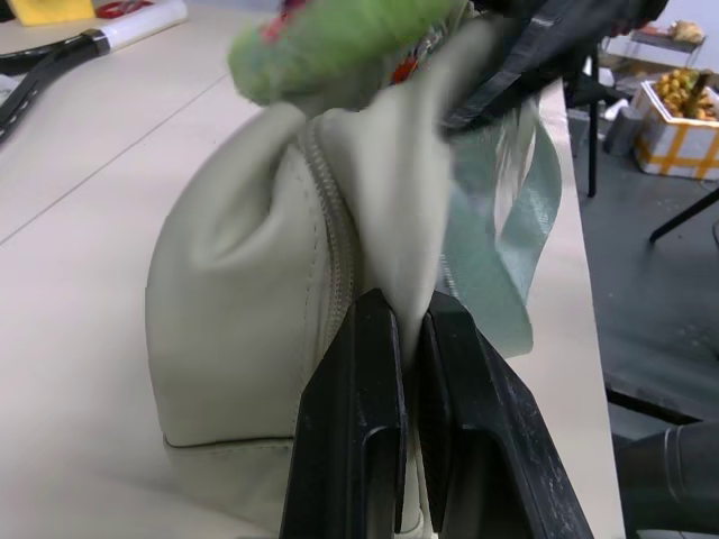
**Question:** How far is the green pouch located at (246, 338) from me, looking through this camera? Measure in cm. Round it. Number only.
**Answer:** 11

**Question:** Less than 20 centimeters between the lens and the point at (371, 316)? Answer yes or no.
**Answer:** yes

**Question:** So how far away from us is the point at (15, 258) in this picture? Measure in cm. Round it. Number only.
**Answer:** 28

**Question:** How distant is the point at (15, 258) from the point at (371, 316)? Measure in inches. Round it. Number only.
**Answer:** 12

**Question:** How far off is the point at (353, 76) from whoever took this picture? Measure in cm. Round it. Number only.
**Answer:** 12

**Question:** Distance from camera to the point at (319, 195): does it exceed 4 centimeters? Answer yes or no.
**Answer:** yes

